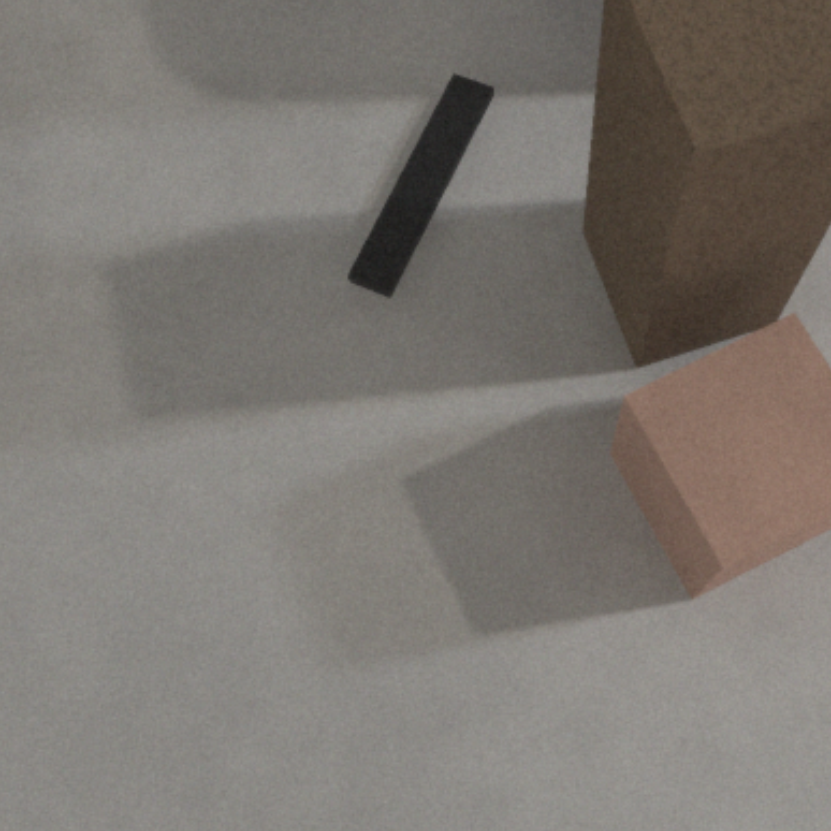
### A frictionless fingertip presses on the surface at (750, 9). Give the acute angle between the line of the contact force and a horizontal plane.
90 degrees

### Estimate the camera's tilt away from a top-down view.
21 degrees

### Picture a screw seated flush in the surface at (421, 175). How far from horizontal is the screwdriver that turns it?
90 degrees

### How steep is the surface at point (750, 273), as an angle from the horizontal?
90 degrees

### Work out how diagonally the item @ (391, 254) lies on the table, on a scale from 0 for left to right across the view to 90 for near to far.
65 degrees

